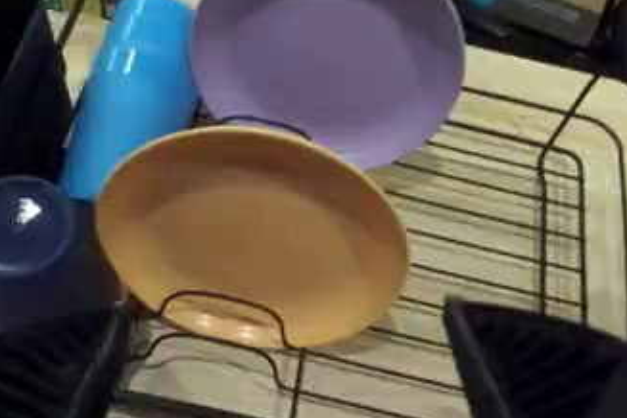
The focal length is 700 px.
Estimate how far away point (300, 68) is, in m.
0.472
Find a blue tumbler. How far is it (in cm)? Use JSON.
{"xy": [139, 98], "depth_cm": 43.7}
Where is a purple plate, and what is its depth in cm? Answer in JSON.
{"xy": [326, 31], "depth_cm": 45.2}
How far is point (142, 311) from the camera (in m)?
0.455
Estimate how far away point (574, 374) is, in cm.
14.2
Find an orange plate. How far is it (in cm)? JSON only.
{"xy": [244, 217], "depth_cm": 39.7}
